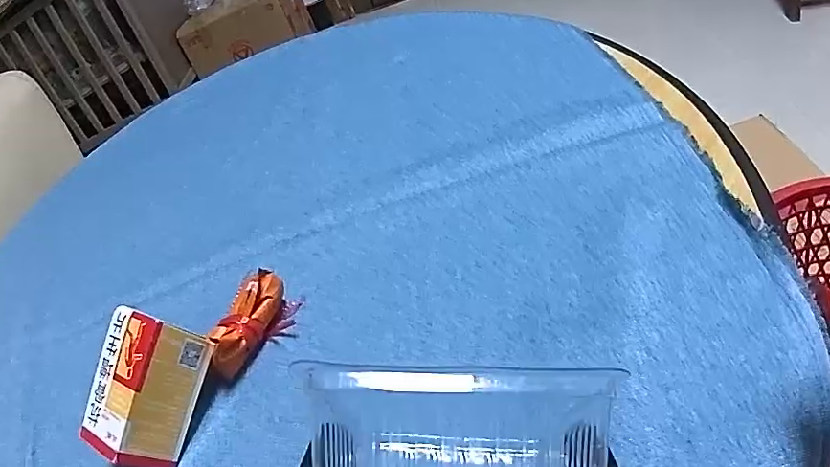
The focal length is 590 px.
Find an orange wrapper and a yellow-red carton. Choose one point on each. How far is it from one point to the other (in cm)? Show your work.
Orange wrapper: at (250, 310), depth ≈ 33.8 cm
Yellow-red carton: at (145, 391), depth ≈ 27.9 cm
Gap in the image plane ≈ 5.9 cm
Depth gap = 33.8 - 27.9 = 5.9 cm
Distance = sqrt(gap in the image plane^2 + depth gap^2) = sqrt(5.9^2 + 5.9^2) = 8.3 cm
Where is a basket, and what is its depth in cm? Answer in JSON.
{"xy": [827, 214], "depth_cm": 38.2}
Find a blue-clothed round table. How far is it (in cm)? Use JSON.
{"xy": [415, 205], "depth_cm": 40.0}
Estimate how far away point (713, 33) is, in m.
1.630
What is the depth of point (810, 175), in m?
0.553
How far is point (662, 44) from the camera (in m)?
1.657
